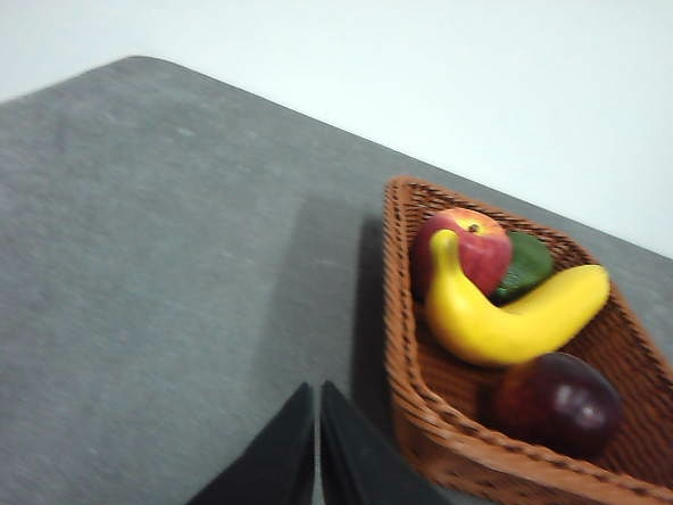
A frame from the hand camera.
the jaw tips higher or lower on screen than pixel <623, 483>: Higher.
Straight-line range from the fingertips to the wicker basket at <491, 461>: 12.4 centimeters.
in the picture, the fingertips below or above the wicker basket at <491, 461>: Above.
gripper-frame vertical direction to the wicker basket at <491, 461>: Down.
